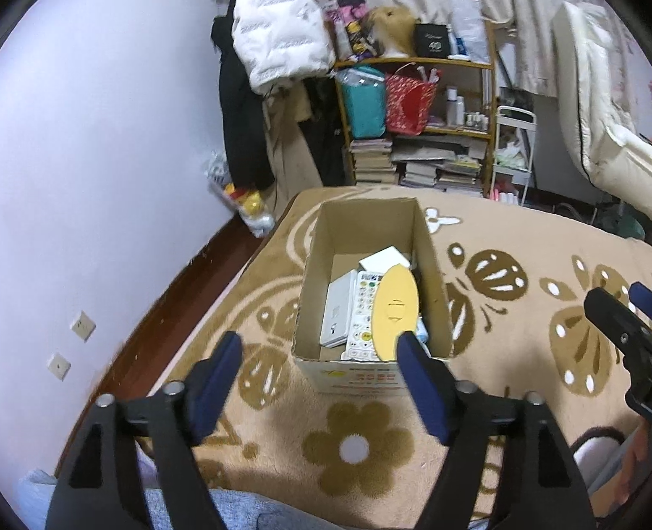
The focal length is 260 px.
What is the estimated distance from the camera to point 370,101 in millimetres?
885

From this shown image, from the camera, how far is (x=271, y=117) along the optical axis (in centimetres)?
93.4

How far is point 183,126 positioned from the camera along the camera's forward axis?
880 millimetres

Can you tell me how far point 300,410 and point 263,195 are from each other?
104.4 centimetres

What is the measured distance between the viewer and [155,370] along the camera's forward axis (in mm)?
818

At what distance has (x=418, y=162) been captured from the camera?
1.082 meters

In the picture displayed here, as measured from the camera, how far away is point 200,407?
0.064 meters

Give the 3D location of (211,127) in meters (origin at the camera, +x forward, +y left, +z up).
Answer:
(1.013, 0.534, 0.650)

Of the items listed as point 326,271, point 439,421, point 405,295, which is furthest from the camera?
point 326,271

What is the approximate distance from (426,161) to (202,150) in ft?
3.384

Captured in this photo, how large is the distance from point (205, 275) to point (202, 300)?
162 mm

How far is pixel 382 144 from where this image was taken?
41.02 inches

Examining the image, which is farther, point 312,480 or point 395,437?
point 395,437

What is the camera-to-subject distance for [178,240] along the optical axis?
1.026 meters

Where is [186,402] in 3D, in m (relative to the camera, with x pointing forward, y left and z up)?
(0.065, 0.044, -0.043)

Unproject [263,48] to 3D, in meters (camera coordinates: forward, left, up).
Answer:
(0.590, 0.194, 0.689)

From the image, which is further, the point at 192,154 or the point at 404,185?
the point at 404,185

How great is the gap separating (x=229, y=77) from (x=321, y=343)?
103.8 centimetres

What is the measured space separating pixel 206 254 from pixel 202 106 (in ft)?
2.371

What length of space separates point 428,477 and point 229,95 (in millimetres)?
1216

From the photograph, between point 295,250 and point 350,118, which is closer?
point 295,250

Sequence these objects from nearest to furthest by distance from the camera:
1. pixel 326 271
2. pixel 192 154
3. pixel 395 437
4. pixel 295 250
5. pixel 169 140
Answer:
pixel 395 437 < pixel 326 271 < pixel 295 250 < pixel 169 140 < pixel 192 154

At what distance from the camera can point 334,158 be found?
1187 millimetres
